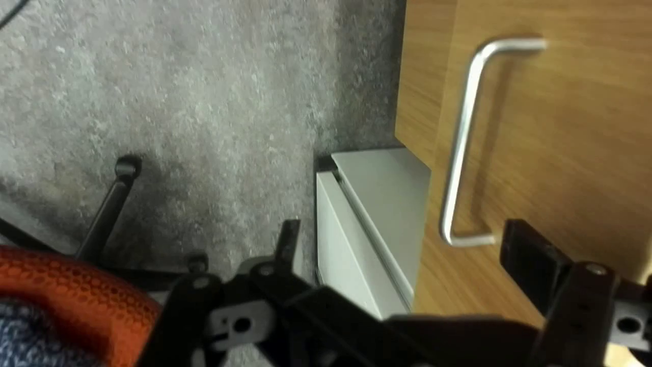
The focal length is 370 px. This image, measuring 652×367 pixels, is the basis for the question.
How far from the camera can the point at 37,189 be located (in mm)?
951

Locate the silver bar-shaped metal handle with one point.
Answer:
[461,142]

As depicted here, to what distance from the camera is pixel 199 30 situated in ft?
2.765

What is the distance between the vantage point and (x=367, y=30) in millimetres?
906

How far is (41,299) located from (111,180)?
520mm

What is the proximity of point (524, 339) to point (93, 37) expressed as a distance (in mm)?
986

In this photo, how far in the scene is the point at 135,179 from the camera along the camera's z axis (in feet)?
3.191

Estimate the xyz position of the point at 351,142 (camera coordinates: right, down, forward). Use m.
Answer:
(0.065, -0.114, 1.027)

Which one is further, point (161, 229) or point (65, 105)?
point (161, 229)

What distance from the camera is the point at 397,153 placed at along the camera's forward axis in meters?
1.017

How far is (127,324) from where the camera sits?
576 mm

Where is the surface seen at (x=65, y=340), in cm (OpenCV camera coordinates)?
(-35.8, 21.3, 51.1)

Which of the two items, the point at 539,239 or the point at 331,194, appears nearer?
the point at 539,239

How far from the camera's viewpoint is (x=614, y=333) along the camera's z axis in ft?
0.371

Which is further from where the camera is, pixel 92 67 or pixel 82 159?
pixel 82 159

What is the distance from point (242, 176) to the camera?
1.017 m

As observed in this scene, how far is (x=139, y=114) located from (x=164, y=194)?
22.3cm

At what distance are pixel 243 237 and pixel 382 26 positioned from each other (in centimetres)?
68.9
